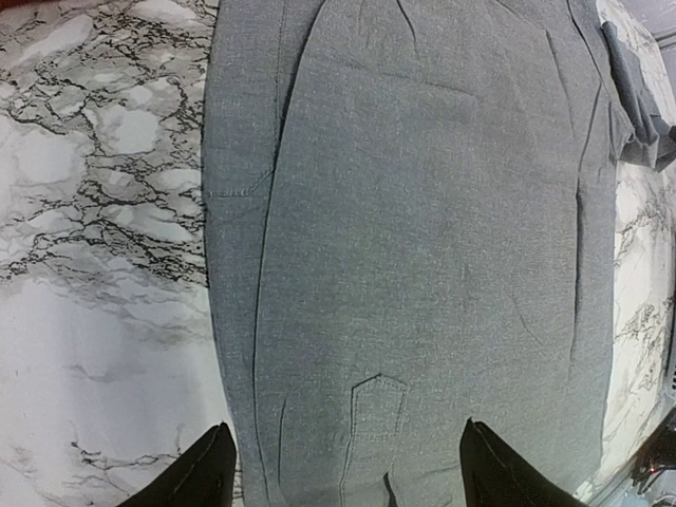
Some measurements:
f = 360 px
**left shift needed to align gripper with the grey cloth at (412, 155)?**
no

**What is the depth gap between the gripper fingertips and the grey cloth at (412, 155), along the approach direction only? Answer in a sentence.**
The grey cloth at (412, 155) is 12.7 centimetres ahead.

